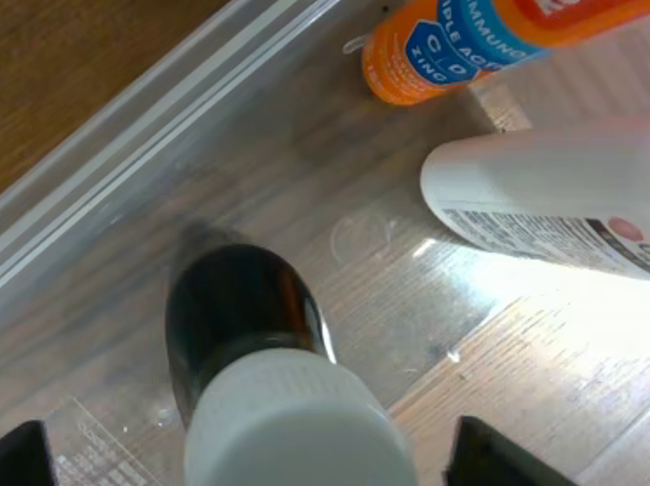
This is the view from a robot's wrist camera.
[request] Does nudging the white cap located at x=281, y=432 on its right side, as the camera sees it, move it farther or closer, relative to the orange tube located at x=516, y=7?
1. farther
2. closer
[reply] 1.
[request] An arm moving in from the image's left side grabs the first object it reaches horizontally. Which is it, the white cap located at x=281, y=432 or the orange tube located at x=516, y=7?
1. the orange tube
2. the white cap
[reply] 2.
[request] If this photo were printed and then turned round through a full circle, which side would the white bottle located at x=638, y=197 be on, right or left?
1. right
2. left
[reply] 1.
